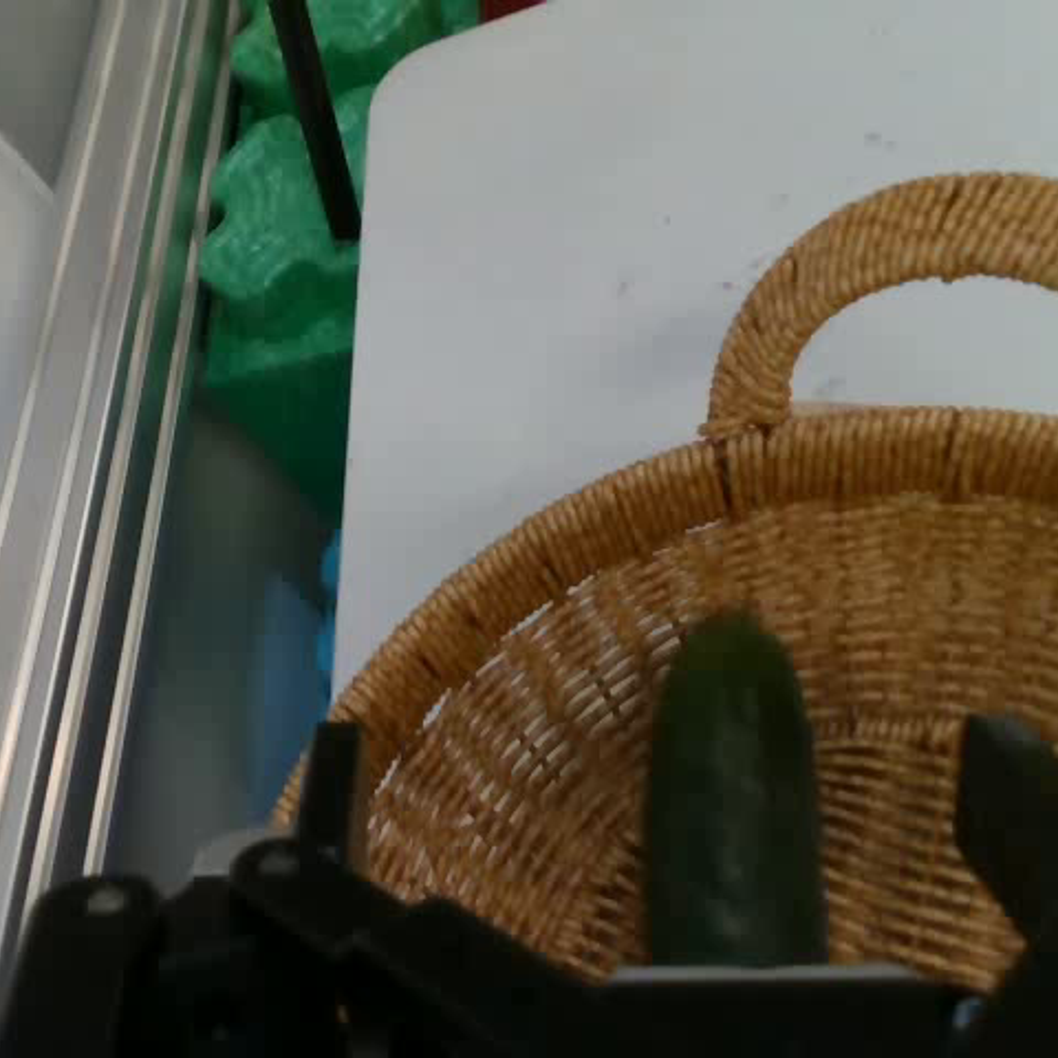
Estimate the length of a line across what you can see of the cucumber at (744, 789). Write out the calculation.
Physical size ≈ 3.7 cm
Opposite edges: (650, 793), (817, 787)
Apparent size = √((817 − 650)² + (793 − 787)²) = 167 px
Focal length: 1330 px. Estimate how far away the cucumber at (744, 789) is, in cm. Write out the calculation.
Depth = focal length × physical size / apparent size = 1330 × 3.7 / 167 = 29.5 cm
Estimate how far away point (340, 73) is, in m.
0.691
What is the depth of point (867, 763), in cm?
32.1
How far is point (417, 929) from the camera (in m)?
0.111
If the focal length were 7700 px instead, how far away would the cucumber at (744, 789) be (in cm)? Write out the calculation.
Depth = focal length × physical size / apparent size = 7700 × 3.7 / 167 = 170.6 cm
